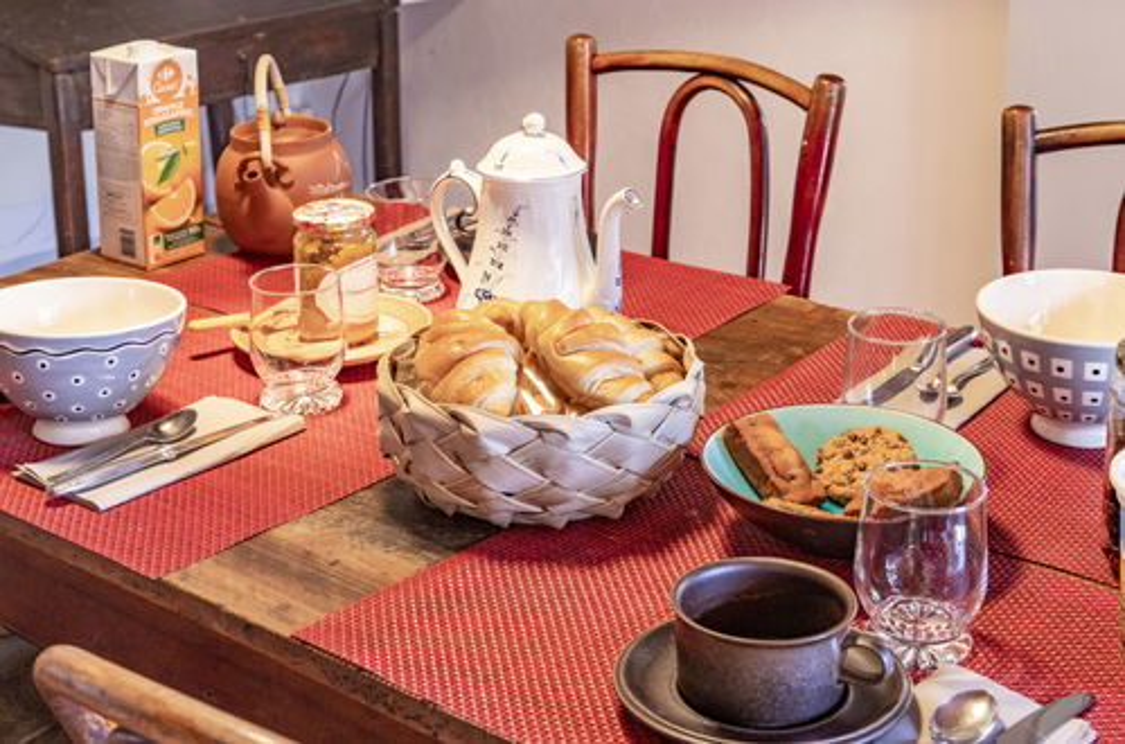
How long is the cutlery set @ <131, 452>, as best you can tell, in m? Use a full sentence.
Judging from the image, the cutlery set @ <131, 452> is about 0.20 metres long.
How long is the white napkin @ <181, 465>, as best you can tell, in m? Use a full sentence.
Judging from the image, the white napkin @ <181, 465> is about 0.21 metres long.
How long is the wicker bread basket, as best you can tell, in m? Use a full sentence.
Judging from the image, the wicker bread basket is about 0.21 metres long.
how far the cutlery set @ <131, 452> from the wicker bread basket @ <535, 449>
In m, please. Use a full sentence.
A string stretched from the cutlery set @ <131, 452> to the wicker bread basket @ <535, 449> would measure 0.35 metres.
